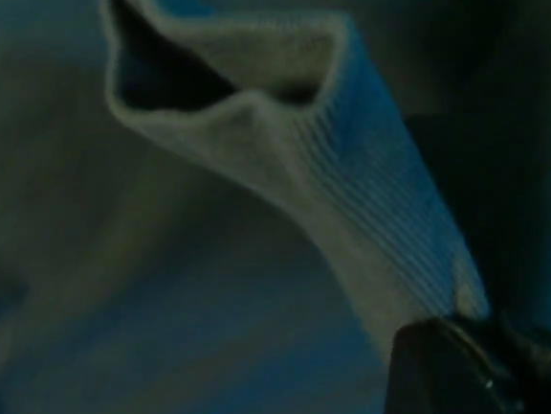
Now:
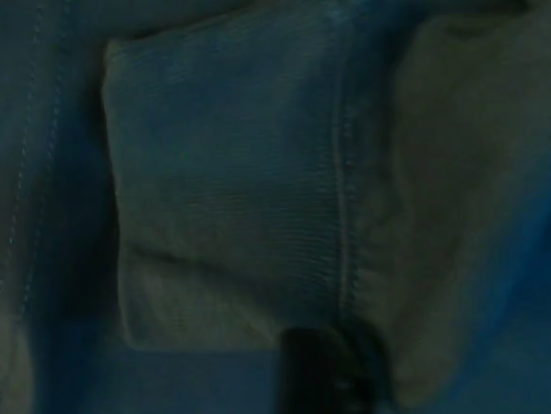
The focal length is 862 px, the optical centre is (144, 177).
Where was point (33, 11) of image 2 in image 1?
out of view
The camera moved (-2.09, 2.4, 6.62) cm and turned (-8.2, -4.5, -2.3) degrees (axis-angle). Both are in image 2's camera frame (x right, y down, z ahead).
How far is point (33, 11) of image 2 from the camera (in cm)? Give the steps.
Same point in image 1: out of view, so can't triangulate
Depth ≈ 19.3 cm
